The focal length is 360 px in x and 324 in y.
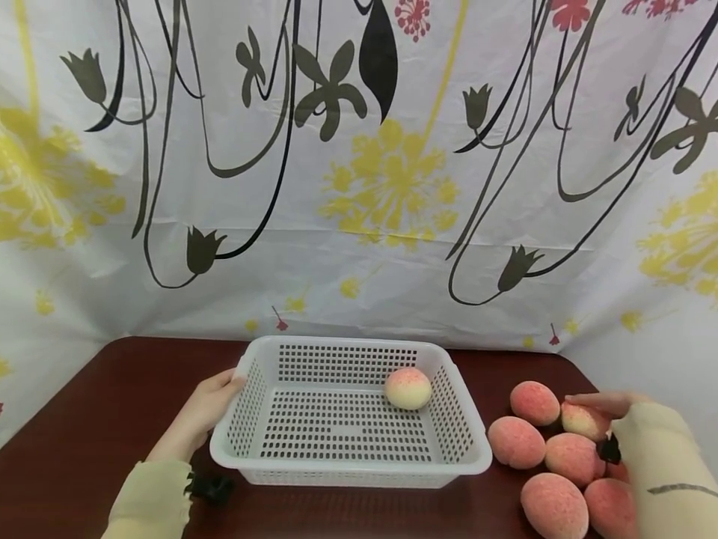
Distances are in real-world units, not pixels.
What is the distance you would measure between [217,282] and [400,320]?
37.8 centimetres

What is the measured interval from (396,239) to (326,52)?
34.6cm

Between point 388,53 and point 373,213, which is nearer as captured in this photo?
point 388,53

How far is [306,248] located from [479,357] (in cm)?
56.5

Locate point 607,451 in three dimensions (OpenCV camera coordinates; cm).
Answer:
(32.6, 26.5, 47.5)

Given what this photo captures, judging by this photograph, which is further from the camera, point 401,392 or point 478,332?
point 478,332

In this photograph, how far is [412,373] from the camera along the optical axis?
0.61 metres

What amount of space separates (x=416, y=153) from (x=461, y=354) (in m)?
0.59

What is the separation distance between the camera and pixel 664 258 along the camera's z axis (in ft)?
1.88

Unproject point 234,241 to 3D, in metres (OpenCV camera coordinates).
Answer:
(-0.220, -0.056, 0.629)

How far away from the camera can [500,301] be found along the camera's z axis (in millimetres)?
744

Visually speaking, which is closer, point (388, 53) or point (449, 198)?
point (388, 53)

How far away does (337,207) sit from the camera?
63.6 centimetres

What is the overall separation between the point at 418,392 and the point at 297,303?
0.30 m

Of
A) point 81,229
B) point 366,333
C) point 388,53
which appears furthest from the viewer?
point 366,333

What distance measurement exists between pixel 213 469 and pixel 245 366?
167mm

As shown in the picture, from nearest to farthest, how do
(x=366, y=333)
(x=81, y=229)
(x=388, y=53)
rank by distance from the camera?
(x=388, y=53), (x=81, y=229), (x=366, y=333)

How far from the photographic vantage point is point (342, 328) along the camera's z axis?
75.0 centimetres

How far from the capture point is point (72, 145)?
0.48 meters

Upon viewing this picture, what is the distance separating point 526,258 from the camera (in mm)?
691

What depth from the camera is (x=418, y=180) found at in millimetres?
626

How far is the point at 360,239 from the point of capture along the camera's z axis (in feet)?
2.19

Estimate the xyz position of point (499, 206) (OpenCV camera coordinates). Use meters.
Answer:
(0.248, -0.123, 0.637)
